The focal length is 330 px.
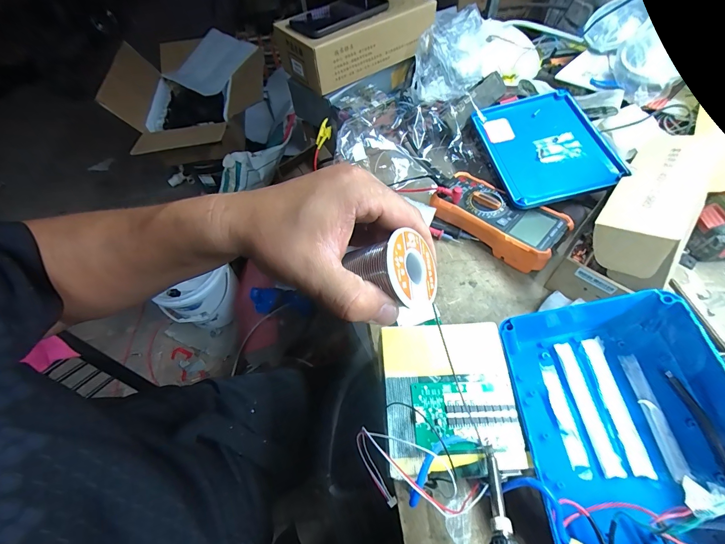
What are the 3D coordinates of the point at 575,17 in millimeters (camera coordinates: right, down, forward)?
(566, -675, 883)

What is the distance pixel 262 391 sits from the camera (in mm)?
526

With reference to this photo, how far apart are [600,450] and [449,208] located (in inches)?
12.17

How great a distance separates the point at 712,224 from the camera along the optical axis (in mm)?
409

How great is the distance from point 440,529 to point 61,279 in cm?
38.7

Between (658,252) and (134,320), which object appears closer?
(658,252)

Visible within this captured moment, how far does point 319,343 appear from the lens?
115.4 cm

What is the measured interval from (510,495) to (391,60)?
0.649m

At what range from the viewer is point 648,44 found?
1.670 ft

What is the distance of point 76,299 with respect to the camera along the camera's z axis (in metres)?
0.287

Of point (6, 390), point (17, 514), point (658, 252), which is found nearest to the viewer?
point (17, 514)

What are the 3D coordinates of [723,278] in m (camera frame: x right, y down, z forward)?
(0.458, 0.009, 0.422)

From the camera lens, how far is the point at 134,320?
4.134ft

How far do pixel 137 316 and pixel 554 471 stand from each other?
4.605 ft

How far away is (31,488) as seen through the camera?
207 millimetres

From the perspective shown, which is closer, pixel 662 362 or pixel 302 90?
pixel 662 362

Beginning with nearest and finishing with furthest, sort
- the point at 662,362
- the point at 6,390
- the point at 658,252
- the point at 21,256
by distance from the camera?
the point at 6,390 < the point at 21,256 < the point at 658,252 < the point at 662,362

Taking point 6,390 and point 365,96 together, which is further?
point 365,96

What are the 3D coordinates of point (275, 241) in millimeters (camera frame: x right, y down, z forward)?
(-54, -19, 208)

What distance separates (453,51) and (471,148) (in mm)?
198

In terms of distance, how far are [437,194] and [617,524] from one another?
0.383m

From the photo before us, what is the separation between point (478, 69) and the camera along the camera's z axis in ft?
1.966

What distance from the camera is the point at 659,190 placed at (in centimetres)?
32.1
